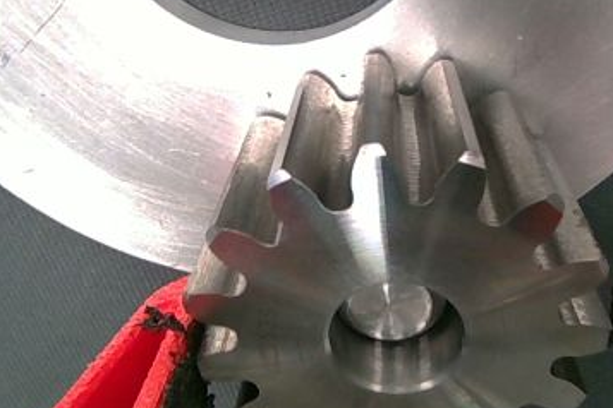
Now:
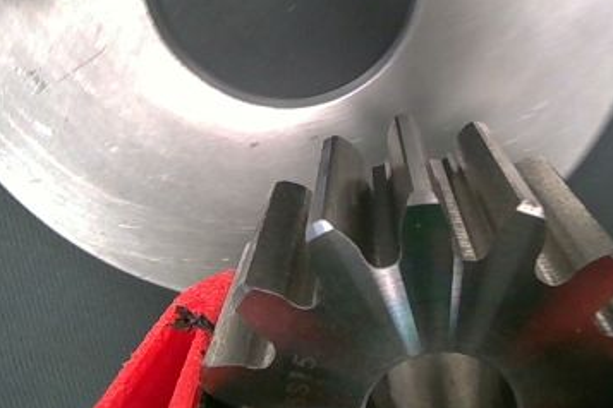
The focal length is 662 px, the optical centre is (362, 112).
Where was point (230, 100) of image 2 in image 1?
[229, 43]
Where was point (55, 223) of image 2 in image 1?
[62, 215]
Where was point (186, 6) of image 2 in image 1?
out of view
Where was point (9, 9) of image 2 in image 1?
out of view
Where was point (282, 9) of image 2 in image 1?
out of view
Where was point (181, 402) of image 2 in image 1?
on the gripper
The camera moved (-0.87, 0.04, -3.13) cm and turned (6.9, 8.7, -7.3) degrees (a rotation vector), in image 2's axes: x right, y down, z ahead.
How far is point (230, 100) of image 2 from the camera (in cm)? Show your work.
Same point in image 1: (229, 43)
Lens distortion: small
With the camera's turn undone = (229, 43) rotated by (-6.9, -8.7, 7.3) degrees = (127, 98)
Disparity in x = 127 - 230 = -103 px
Pixels from centre = 127 - 362 = -235 px
Depth = (focal length × move right - pixels from centre × move ahead) / disparity = (662 × (-0.87) - (-235) × (-3.13)) / (-103) = (-575.94 - 735.55) / (-103) = -1311.49 / (-103) = 12.7 cm
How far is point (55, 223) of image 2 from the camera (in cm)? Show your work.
Same point in image 1: (62, 215)
Lens distortion: small
With the camera's turn undone = (62, 215) rotated by (-6.9, -8.7, 7.3) degrees = (-96, 261)
Disparity in x = -96 - 55 = -151 px
Pixels from centre = -96 - 362 = -458 px
Depth = (focal length × move right - pixels from centre × move ahead) / disparity = (662 × (-0.87) - (-458) × (-3.13)) / (-151) = (-575.94 - 1433.54) / (-151) = -2009.48 / (-151) = 13.3 cm
